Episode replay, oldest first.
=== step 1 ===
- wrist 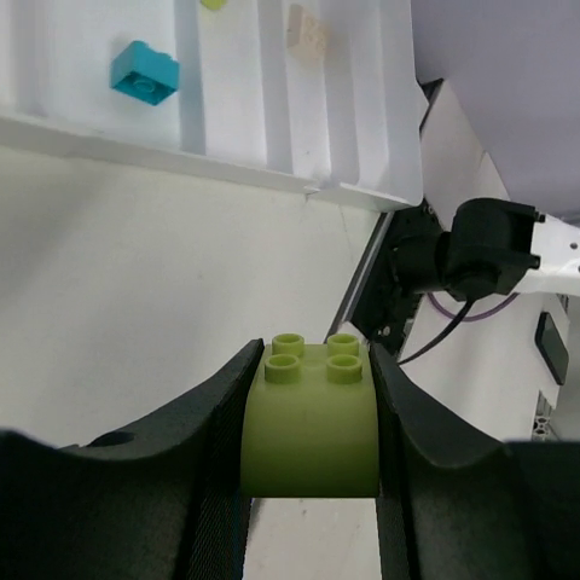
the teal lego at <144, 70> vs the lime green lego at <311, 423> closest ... The lime green lego.
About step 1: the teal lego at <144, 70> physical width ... 0.04 m.
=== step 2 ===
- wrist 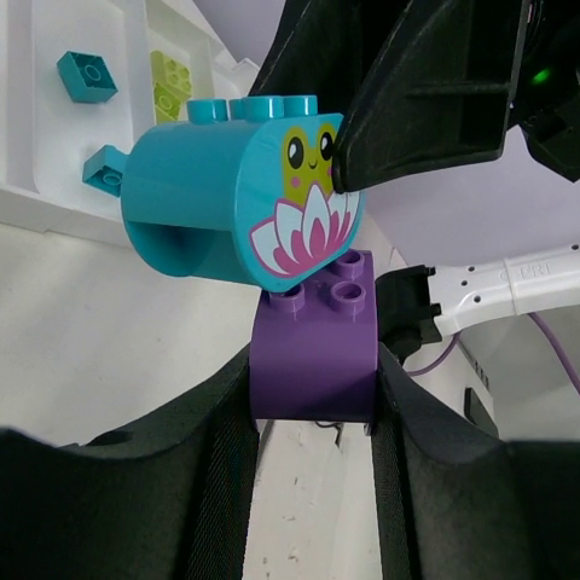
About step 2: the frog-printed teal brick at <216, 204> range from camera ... 0.09 m.
